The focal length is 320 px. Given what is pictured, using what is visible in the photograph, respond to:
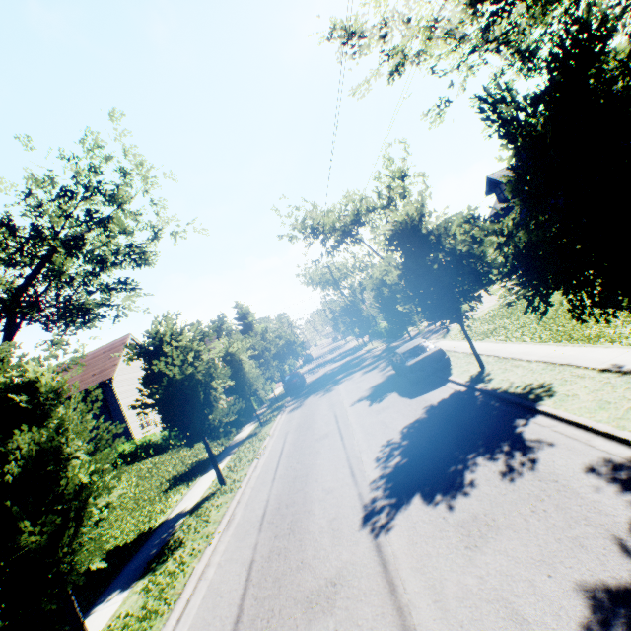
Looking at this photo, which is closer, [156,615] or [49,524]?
[49,524]

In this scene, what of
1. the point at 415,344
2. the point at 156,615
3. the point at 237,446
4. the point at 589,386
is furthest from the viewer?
the point at 237,446

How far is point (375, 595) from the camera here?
4680mm

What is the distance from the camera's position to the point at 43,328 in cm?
1358

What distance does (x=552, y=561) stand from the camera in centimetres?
400

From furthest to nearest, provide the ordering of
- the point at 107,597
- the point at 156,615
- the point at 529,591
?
the point at 107,597
the point at 156,615
the point at 529,591

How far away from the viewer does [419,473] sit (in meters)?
7.26

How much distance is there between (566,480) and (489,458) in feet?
5.13

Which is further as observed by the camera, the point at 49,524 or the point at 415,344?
the point at 415,344

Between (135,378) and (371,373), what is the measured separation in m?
25.1

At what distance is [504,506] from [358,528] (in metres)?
2.76

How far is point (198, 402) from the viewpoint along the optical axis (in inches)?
460

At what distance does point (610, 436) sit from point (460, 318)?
7554mm

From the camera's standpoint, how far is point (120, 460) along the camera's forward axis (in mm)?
25125

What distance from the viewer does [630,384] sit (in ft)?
22.2

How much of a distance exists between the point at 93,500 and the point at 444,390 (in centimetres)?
1086

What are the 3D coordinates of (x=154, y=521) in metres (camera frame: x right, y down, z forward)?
(-6.19, 7.90, 12.12)

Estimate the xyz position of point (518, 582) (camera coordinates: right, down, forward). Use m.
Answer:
(2.53, 3.34, 3.95)

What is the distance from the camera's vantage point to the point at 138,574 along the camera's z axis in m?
8.45

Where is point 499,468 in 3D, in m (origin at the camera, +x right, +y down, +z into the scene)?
(3.61, 3.01, 6.19)

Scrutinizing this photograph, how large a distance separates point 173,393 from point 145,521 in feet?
17.9

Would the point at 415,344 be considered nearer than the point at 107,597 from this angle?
No

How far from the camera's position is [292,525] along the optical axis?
758 cm
